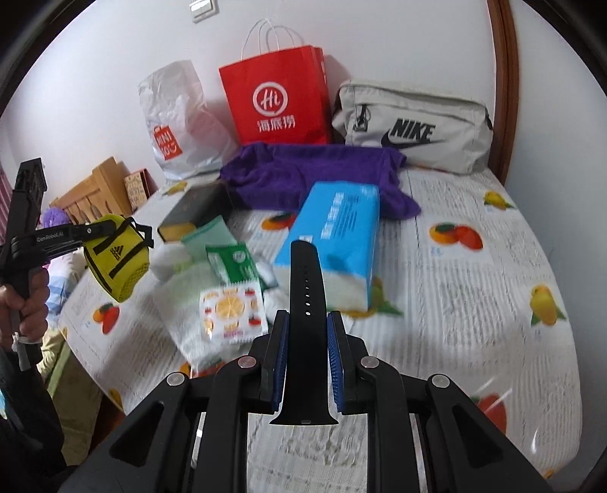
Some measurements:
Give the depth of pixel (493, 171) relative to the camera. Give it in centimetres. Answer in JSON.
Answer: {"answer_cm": 50}
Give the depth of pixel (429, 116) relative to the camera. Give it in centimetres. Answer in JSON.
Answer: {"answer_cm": 36}
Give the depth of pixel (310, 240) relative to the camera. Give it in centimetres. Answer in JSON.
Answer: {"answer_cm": 22}
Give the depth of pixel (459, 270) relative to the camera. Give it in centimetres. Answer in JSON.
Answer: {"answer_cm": 24}
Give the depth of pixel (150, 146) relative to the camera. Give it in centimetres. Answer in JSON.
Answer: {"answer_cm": 69}
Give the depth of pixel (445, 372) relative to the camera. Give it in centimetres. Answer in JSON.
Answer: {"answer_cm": 16}
